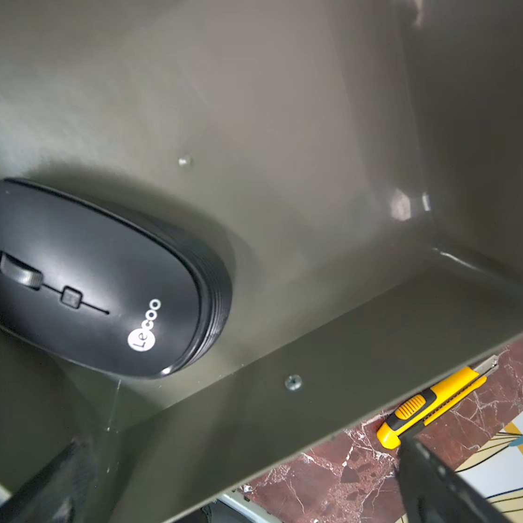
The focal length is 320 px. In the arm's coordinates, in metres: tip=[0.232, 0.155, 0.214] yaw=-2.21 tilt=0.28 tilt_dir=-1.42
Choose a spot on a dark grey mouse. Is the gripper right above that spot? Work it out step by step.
Dark grey mouse: pixel (91, 279)
Going straight down, the gripper lands at: (220, 349)
Offset right in the picture ≈ -0.048 m
Offset up in the picture ≈ 0.044 m
Picture right, in the arm's axes = (cos(yaw), sin(yaw)) = (cos(-2.21), sin(-2.21)) = (-0.597, -0.803)
Picture up, in the arm's axes = (-sin(yaw), cos(yaw)) = (0.803, -0.597)
Move = offset right * picture right + offset up * picture up = -0.048 * (-0.597, -0.803) + 0.044 * (0.803, -0.597) = (0.064, 0.012) m
Target = tip + move = (0.232, 0.155) + (0.064, 0.012) = (0.296, 0.167) m
Distance to move = sqrt(0.064^2 + 0.012^2) = 0.065 m
Lined up (within 0.02 m)? 0.065 >= 0.02, so no
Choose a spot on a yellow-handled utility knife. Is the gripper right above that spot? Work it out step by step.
Yellow-handled utility knife: pixel (434, 401)
Going straight down, the gripper lands at: (220, 349)
Offset right in the picture ≈ 0.256 m
Offset up in the picture ≈ -0.146 m
Picture right, in the arm's axes = (cos(yaw), sin(yaw)) = (cos(-2.21), sin(-2.21)) = (-0.597, -0.803)
Picture up, in the arm's axes = (-sin(yaw), cos(yaw)) = (0.803, -0.597)
Move = offset right * picture right + offset up * picture up = 0.256 * (-0.597, -0.803) + (-0.146) * (0.803, -0.597) = (-0.270, -0.118) m
Target = tip + move = (0.232, 0.155) + (-0.270, -0.118) = (-0.038, 0.037) m
Distance to move = sqrt((-0.270)^2 + (-0.118)^2) = 0.295 m
Lined up (within 0.02 m)? 0.295 >= 0.02, so no
